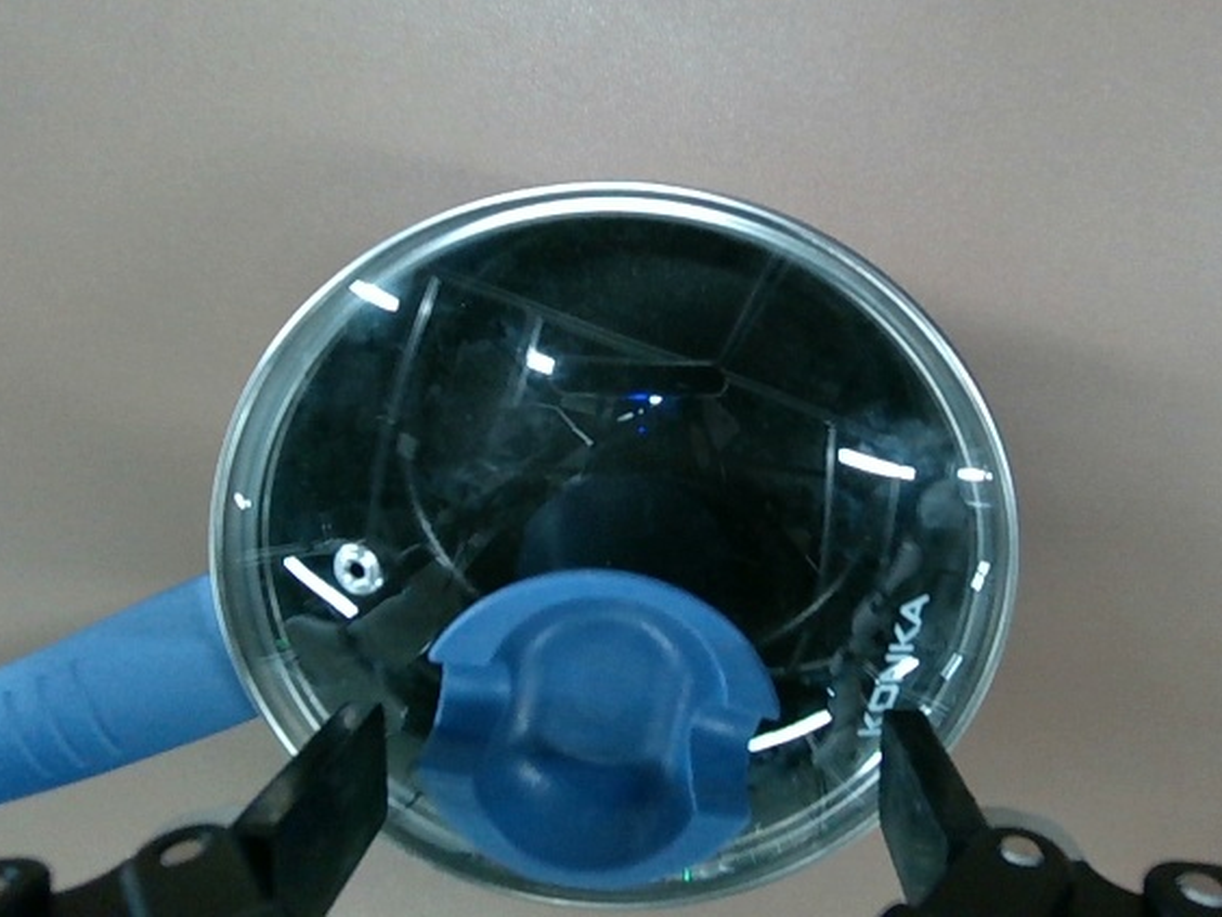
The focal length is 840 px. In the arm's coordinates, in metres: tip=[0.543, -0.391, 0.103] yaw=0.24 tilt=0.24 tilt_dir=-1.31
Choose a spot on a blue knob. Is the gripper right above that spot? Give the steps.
Blue knob: pixel (596, 720)
Spot straight below the gripper: (636, 723)
Offset right in the picture ≈ -0.005 m
Offset up in the picture ≈ 0.013 m
Picture right, in the arm's axes = (cos(yaw), sin(yaw)) = (cos(0.24), sin(0.24)) = (0.971, 0.238)
Picture up, in the arm's axes = (-sin(yaw), cos(yaw)) = (-0.238, 0.971)
Move = offset right × picture right + offset up × picture up = -0.005 × (0.971, 0.238) + 0.013 × (-0.238, 0.971) = (-0.008, 0.011) m
Goal = tip + move = (0.543, -0.391) + (-0.008, 0.011) = (0.535, -0.380) m
Distance to move = √((-0.008)² + 0.011²) = 0.014 m
Lined up (within 0.02 m)? 0.014 < 0.02, so yes
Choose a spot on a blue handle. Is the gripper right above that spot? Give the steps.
Blue handle: pixel (100, 690)
Spot straight below the gripper: (636, 723)
Offset right in the picture ≈ -0.123 m
Offset up in the picture ≈ -0.008 m, ignoring height (the point only appears above the landing spot because of the viewpoint)
Picture right, in the arm's axes = (cos(yaw), sin(yaw)) = (cos(0.24), sin(0.24)) = (0.971, 0.238)
Picture up, in the arm's axes = (-sin(yaw), cos(yaw)) = (-0.238, 0.971)
Move = offset right × picture right + offset up × picture up = -0.123 × (0.971, 0.238) + (-0.008) × (-0.238, 0.971) = (-0.118, -0.037) m
Goal = tip + move = (0.543, -0.391) + (-0.118, -0.037) = (0.425, -0.428) m
Distance to move = √((-0.118)² + (-0.037)²) = 0.124 m
Lined up (within 0.02 m)? 0.124 ≥ 0.02, so no
